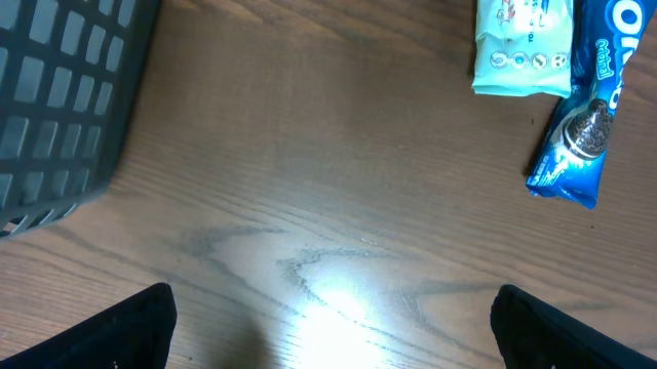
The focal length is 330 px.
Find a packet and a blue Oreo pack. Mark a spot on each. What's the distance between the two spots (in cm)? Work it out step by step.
Packet: pixel (524, 39), depth: about 25.8 cm
Blue Oreo pack: pixel (612, 19), depth: about 24.4 cm
Offset across the image: about 5.7 cm
Depth offset = 25.8 - 24.4 = 1.4 cm
Total distance = sqrt(offset across the image^2 + depth offset^2) = sqrt(5.7^2 + 1.4^2) = 5.9 cm
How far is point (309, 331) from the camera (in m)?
0.32
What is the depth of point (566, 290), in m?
0.30
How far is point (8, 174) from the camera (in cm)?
19.8
